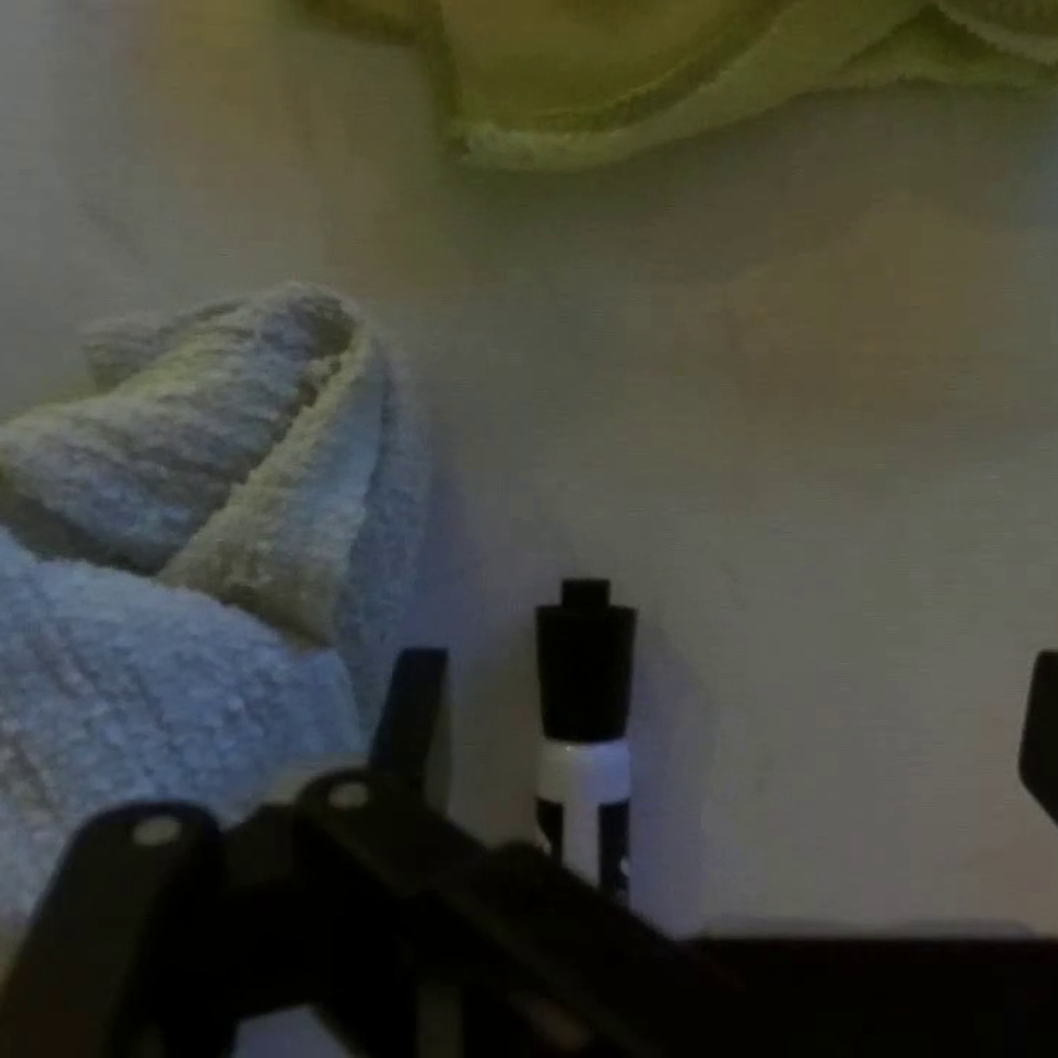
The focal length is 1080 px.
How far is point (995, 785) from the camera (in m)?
0.21
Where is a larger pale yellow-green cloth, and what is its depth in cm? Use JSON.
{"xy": [575, 78], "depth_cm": 18.9}
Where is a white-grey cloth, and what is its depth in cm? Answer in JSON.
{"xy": [13, 629], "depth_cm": 14.4}
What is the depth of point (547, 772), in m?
0.19
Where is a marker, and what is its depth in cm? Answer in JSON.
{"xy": [582, 629], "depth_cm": 18.9}
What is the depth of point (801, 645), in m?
0.20
